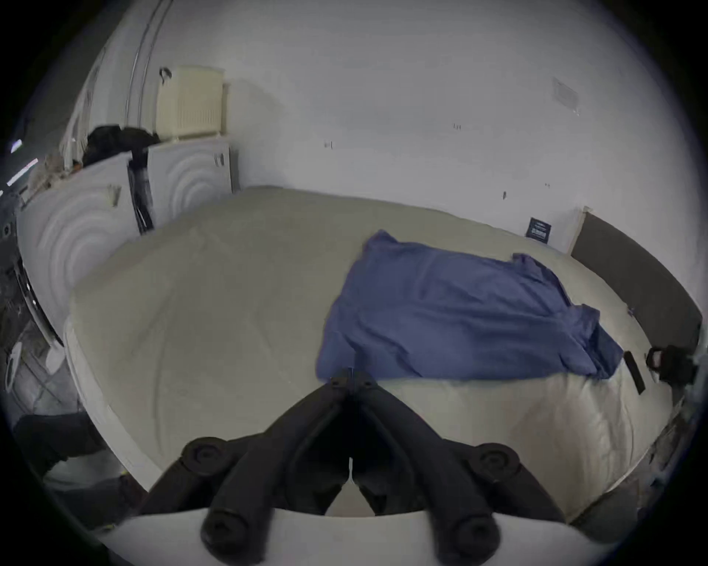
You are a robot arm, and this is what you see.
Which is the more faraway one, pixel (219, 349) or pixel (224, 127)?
Pixel (224, 127)
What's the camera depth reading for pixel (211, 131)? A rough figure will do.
0.85 m
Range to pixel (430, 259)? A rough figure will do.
0.45 m
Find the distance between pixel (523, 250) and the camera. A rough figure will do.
0.68 m
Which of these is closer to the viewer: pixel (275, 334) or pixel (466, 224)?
Pixel (275, 334)
